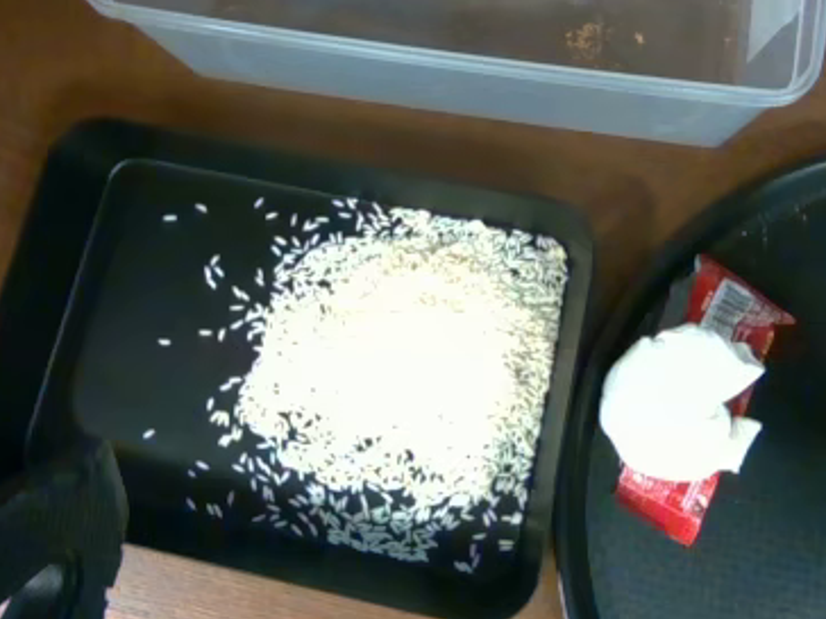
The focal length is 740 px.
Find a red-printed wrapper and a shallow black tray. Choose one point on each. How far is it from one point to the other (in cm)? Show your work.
Red-printed wrapper: pixel (713, 302), depth ≈ 35.0 cm
Shallow black tray: pixel (78, 375), depth ≈ 37.3 cm
Difference across the image ≈ 31.8 cm
Depth difference = 37.3 - 35.0 = 2.3 cm
Total distance = √(difference across the image² + depth difference²) = √(31.8² + 2.3²) = 31.9 cm
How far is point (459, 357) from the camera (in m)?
0.366
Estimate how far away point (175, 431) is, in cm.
36.4
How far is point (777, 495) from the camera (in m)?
0.349
